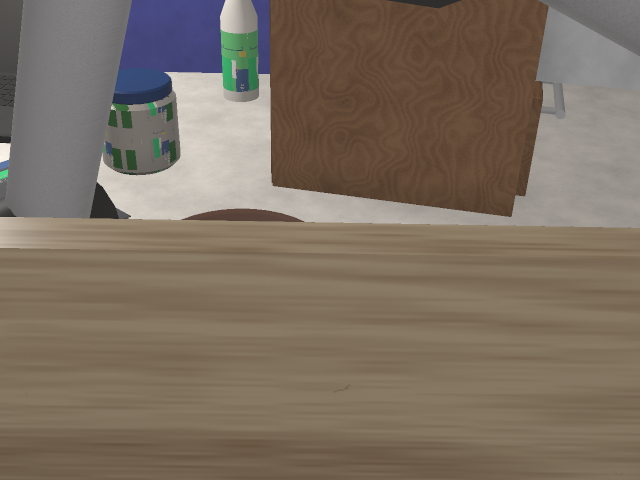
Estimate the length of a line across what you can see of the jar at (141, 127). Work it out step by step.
Physical size: about 12.2 cm
Edge pixels: (141, 68), (141, 174)
Size in pixels = 174 - 68 = 106 px
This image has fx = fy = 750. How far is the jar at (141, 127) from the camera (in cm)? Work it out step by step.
Depth = focal length * physical size / size in pixels = 750 * 12.2 / 106 = 86.3 cm
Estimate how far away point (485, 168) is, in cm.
77.1
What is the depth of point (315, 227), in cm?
25.6
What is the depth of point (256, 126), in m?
0.986
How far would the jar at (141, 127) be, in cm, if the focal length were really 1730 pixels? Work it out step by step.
Depth = focal length * physical size / size in pixels = 1730 * 12.2 / 106 = 199.1 cm
